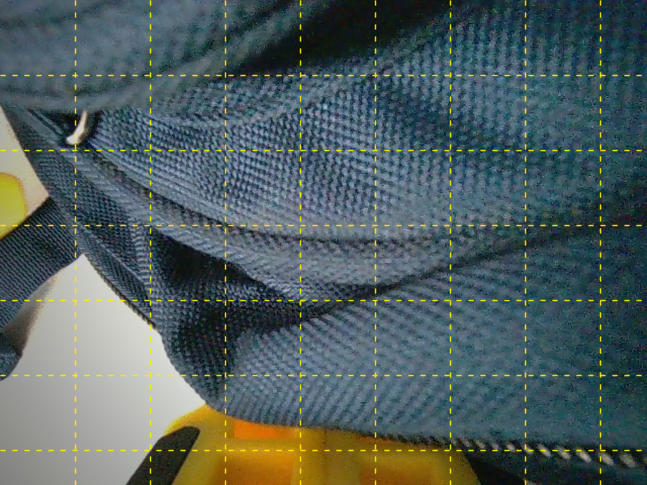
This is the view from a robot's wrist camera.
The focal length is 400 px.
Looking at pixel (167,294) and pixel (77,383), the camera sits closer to pixel (167,294).
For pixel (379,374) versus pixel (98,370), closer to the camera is pixel (379,374).
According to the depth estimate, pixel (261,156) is 6.7 centimetres from the camera.
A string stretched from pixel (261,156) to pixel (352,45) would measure 2.3 centimetres.
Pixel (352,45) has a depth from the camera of 6.2 centimetres.
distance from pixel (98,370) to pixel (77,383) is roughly 1.4 centimetres
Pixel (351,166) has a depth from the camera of 6.2 centimetres.
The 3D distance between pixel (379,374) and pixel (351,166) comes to 3.1 centimetres.
